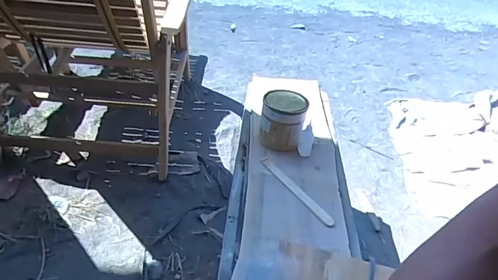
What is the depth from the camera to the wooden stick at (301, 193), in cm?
80.2
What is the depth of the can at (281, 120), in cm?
88.6
